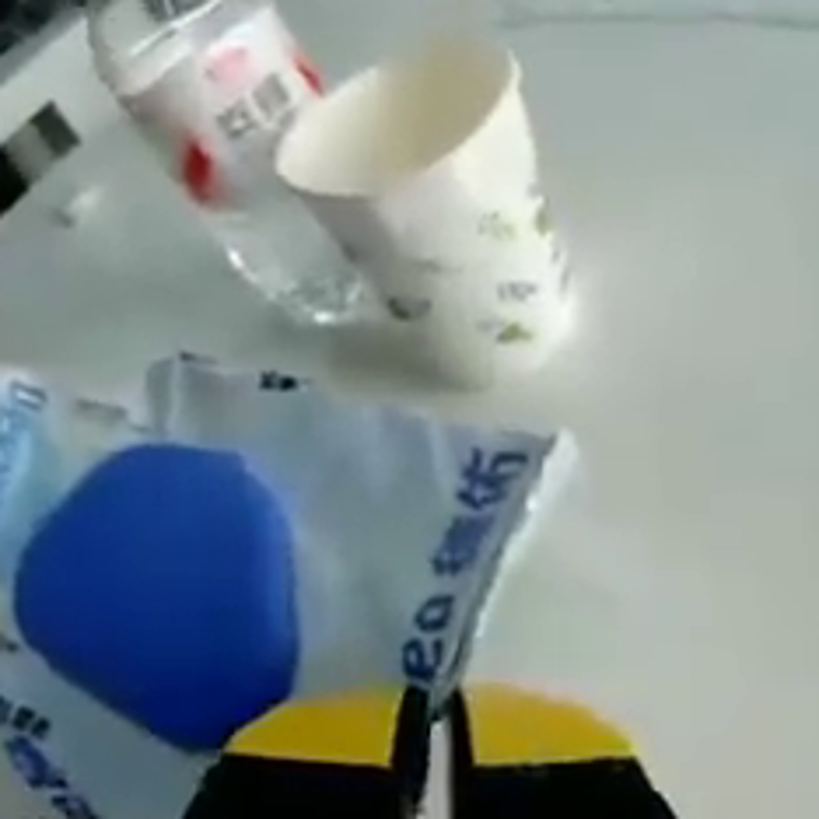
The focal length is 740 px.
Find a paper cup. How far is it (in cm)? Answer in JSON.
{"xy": [393, 194], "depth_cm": 15.9}
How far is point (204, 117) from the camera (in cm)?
20.4
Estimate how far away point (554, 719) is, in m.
0.092
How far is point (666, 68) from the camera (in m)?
0.295
